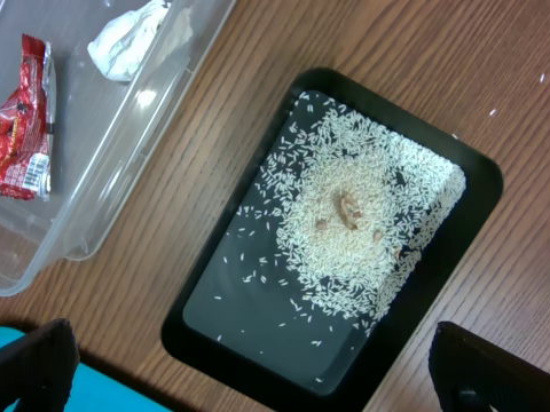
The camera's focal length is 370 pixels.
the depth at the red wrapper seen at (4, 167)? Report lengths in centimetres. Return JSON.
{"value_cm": 30.6}
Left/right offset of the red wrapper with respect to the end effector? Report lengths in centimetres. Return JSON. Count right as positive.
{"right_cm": -20.6}
